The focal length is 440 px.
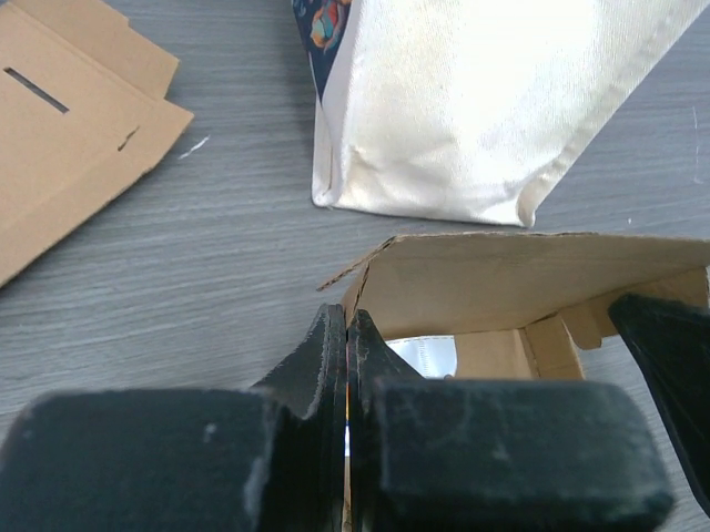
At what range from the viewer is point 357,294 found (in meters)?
0.141

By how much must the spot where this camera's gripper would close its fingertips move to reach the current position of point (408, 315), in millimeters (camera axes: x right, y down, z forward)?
(27, 3, 50)

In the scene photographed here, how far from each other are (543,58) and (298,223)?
0.152 metres

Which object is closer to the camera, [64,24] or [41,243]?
[41,243]

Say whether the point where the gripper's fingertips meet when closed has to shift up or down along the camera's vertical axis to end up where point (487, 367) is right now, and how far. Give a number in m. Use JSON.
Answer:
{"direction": "down", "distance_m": 0.034}

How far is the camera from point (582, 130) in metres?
0.236

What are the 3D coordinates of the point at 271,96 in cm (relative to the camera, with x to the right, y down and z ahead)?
(-5.7, -11.6, 29.3)

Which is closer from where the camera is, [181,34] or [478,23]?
[478,23]

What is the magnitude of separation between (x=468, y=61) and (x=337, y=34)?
7.6 centimetres

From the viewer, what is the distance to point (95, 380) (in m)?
0.200

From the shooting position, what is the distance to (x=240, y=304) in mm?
230

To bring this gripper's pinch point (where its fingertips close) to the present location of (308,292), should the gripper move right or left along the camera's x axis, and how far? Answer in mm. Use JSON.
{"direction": "left", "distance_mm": 23}

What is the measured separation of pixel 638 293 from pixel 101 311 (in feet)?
0.801

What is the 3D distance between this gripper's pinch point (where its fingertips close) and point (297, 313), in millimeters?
90

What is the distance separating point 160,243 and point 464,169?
0.170 m

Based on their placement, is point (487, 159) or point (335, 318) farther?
point (487, 159)

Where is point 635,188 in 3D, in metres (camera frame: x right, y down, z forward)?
(0.217, -0.062, 0.335)

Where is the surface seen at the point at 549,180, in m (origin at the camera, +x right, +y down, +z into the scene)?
(0.117, -0.053, 0.261)

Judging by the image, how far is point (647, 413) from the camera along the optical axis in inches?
10.09

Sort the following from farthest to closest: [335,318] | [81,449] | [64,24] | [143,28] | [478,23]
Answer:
[143,28]
[64,24]
[478,23]
[335,318]
[81,449]

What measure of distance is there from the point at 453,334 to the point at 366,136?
11.6 cm

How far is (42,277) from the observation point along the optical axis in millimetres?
213

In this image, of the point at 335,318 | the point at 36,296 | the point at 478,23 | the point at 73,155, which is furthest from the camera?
the point at 73,155

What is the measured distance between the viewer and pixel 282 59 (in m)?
0.311

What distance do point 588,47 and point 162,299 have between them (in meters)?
0.240

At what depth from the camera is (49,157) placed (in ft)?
0.763

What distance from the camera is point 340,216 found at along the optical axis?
26.6cm
